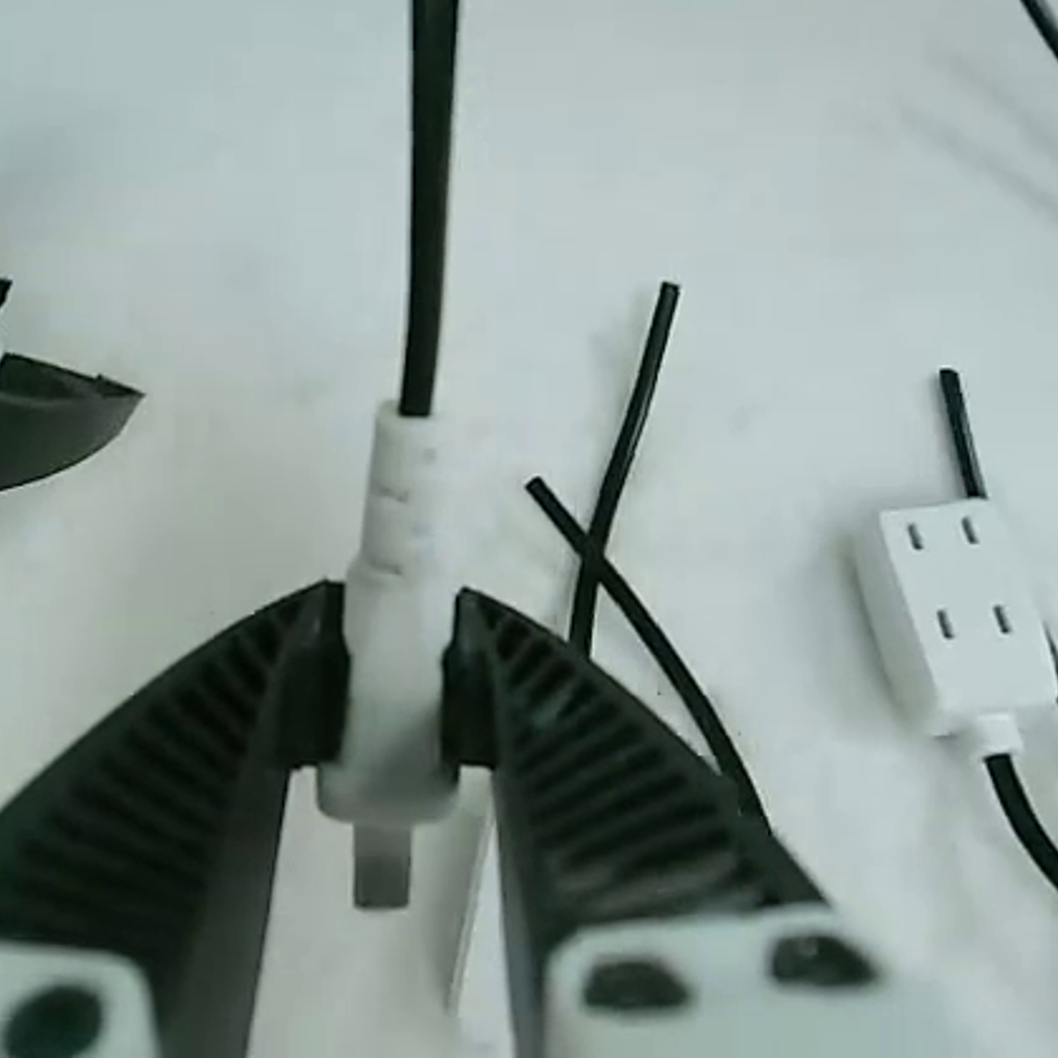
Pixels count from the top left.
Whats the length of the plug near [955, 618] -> Around 5 cm
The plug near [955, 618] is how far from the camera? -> Around 25 cm
